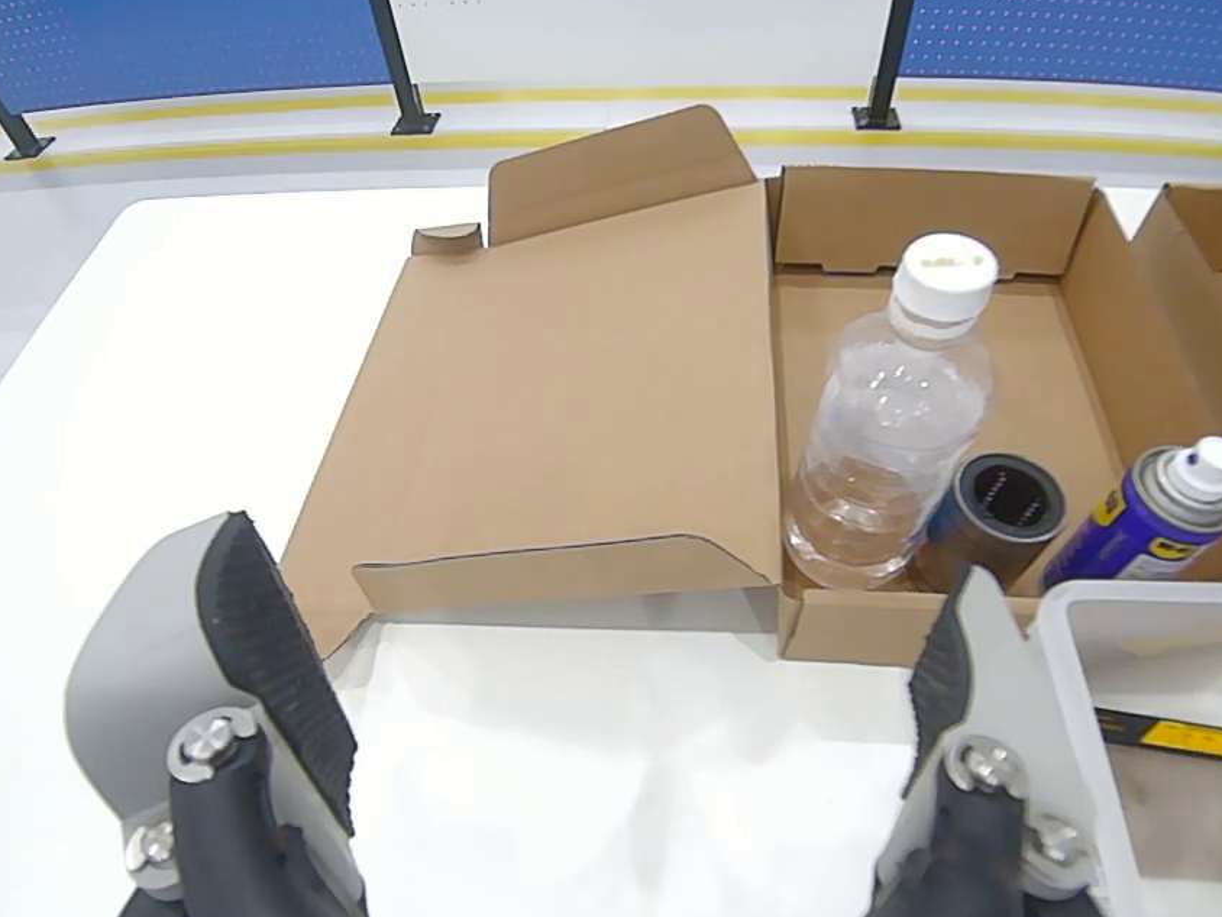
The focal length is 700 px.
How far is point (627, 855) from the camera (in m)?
0.304
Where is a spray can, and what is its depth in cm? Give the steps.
Location: (1153, 517)
Opposite edges: (1113, 490), (1190, 567)
Size in pixels = √((1190 − 1113)² + (567 − 490)²) = 109 px
True size ≈ 4.6 cm
Distance from the camera = focal length × true size ÷ size in pixels = 700 × 4.6 ÷ 109 = 29.5 cm
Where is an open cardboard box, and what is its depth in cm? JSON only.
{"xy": [569, 412], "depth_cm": 39.1}
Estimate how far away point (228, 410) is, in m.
0.456
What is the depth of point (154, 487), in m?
0.424
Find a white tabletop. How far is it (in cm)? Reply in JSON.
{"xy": [48, 587], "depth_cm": 39.1}
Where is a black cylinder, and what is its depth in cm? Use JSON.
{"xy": [1008, 504], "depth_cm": 32.5}
